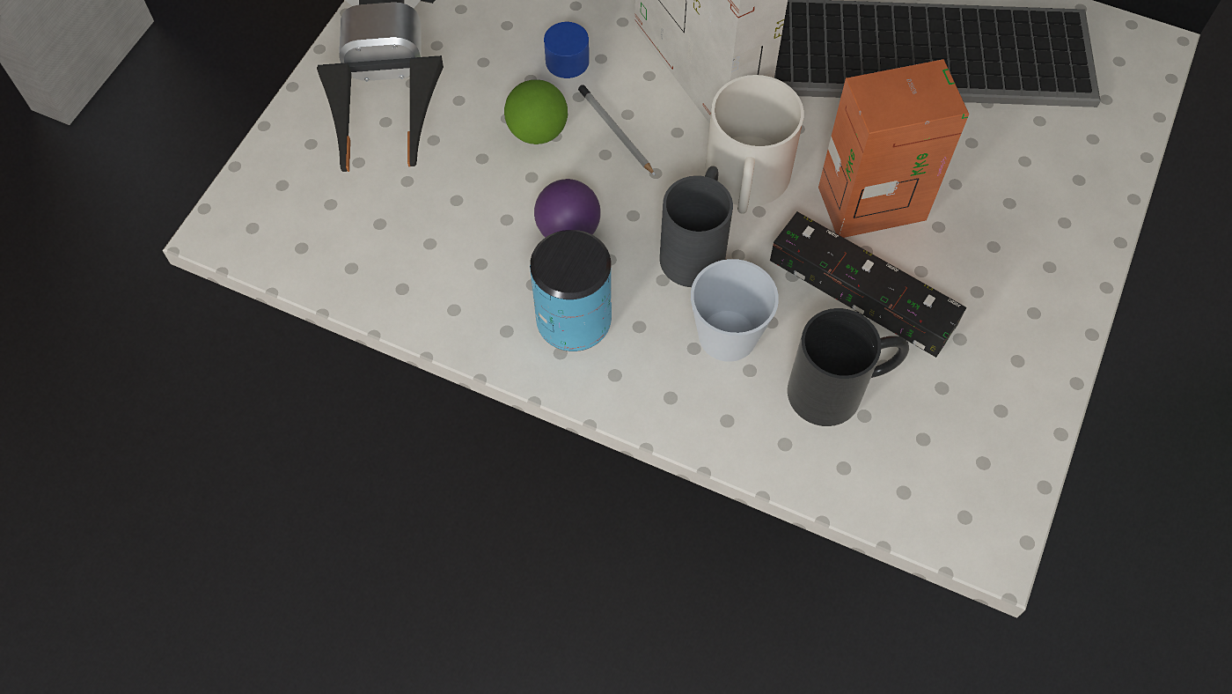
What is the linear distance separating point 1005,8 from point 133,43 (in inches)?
74.54

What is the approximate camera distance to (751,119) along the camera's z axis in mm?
1300

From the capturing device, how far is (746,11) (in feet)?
3.803

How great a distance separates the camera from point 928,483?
3.766 feet

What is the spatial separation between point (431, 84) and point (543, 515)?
1.095m

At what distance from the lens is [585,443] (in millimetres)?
2190

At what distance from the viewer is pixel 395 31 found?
118.1cm

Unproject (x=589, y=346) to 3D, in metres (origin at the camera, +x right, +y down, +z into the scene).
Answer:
(-0.026, 0.000, 1.204)

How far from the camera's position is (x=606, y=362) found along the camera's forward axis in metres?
1.205

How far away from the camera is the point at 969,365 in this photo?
120.4cm

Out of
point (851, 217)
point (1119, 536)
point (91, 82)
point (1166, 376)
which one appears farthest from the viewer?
point (91, 82)

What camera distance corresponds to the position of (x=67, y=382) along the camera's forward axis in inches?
88.32

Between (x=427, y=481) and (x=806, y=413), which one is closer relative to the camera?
(x=806, y=413)

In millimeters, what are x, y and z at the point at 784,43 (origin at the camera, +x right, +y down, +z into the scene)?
(185, -333, 1367)

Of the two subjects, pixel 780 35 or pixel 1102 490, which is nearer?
pixel 780 35

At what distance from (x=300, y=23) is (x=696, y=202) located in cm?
168.7

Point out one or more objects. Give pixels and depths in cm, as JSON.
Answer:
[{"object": "cup", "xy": [732, 307], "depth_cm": 122.2}, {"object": "ball", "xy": [536, 112], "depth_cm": 127.1}]

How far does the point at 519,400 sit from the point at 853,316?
0.324 metres
